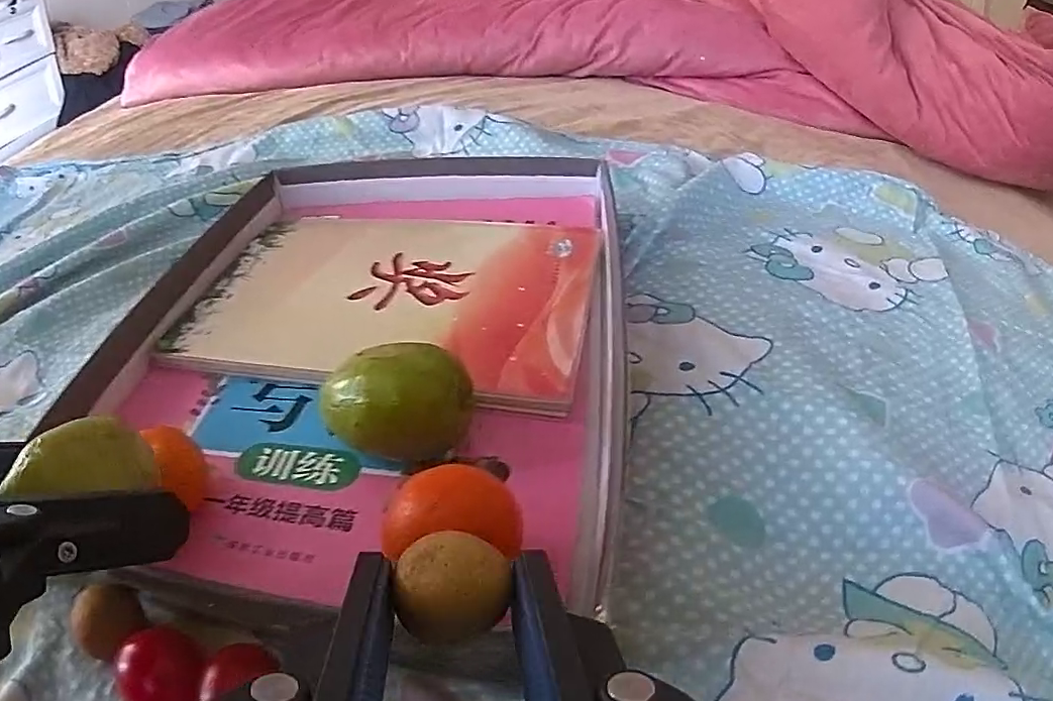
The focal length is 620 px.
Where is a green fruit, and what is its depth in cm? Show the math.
Location: (403, 398)
Opposite edges: (319, 401), (474, 401)
Size in the image = 474 - 319 = 155 px
Actual size ~ 5.6 cm
Distance from the camera = focal length * actual size / size in the image = 620 * 5.6 / 155 = 22.4 cm
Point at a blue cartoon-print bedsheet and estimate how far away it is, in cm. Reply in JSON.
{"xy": [942, 494], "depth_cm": 16.7}
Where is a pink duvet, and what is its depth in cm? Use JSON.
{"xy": [784, 20], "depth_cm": 49.4}
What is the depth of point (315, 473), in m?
0.227
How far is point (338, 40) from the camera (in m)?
0.691
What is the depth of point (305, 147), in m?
0.482
